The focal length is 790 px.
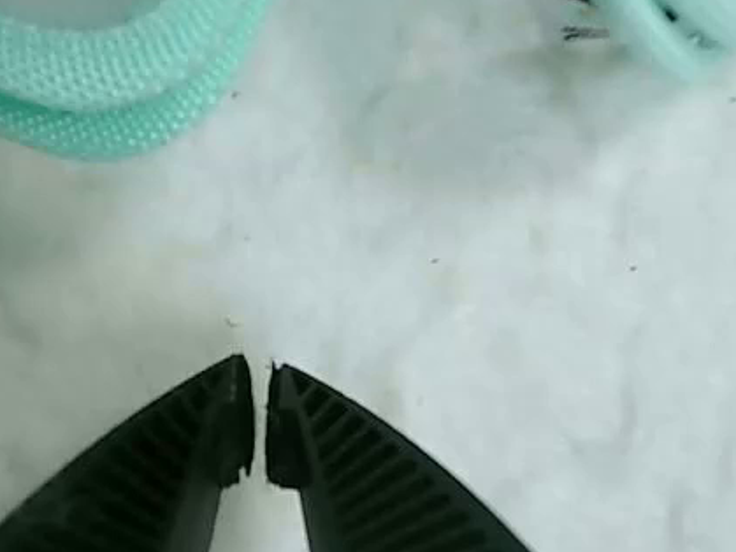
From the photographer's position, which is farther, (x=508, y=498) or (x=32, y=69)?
(x=508, y=498)

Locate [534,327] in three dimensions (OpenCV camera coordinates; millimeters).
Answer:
(37, 12, 179)

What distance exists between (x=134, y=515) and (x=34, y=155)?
88mm

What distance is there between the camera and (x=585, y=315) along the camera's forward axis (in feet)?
0.594

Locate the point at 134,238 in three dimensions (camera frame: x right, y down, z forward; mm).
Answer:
(-48, -8, 159)

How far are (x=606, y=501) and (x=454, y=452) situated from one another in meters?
0.036

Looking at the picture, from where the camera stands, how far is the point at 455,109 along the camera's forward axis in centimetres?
17.9

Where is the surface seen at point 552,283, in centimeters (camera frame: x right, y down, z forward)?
(4.1, 0.2, 18.0)

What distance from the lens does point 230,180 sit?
16.5cm

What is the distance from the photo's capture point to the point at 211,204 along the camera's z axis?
0.164 meters

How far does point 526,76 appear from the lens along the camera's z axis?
0.600ft

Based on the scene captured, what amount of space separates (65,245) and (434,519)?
0.313 feet

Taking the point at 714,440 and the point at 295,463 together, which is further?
the point at 714,440

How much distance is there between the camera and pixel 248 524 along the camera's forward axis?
15.2 centimetres

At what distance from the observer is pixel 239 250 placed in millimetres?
165

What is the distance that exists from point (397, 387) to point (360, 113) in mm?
60

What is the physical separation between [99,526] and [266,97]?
10.1cm

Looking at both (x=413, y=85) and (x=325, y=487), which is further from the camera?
(x=413, y=85)

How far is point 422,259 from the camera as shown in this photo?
17.4cm

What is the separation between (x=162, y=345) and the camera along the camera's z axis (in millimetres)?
157

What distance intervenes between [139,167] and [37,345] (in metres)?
0.041
